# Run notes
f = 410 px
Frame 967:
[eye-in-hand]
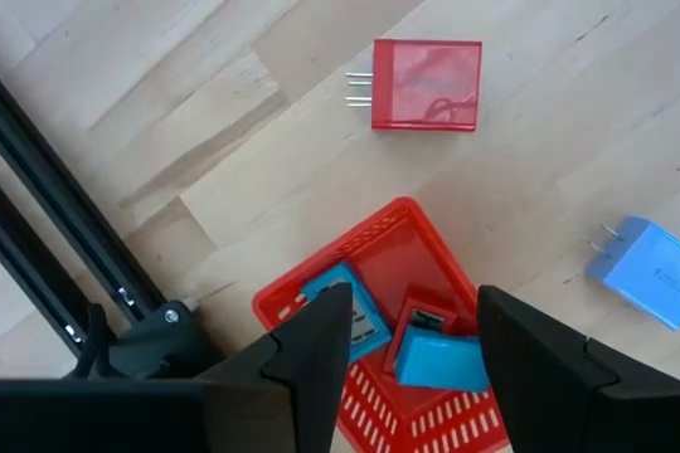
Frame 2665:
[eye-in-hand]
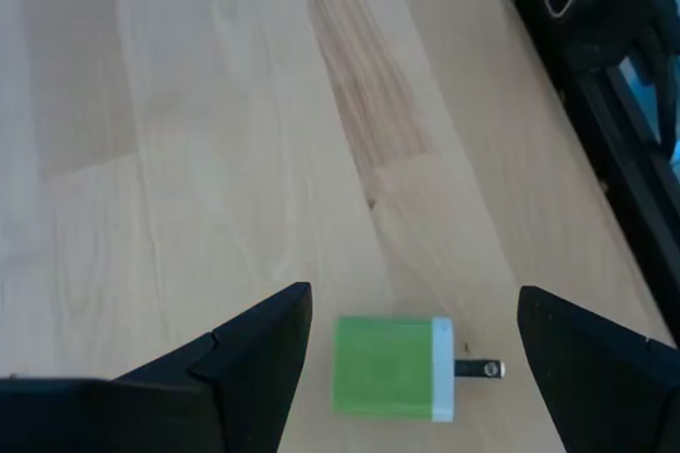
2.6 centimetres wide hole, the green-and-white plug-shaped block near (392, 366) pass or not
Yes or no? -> No
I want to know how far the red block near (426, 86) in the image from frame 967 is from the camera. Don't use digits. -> Twenty-one centimetres
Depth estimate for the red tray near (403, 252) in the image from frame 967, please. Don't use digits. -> Twenty-eight centimetres
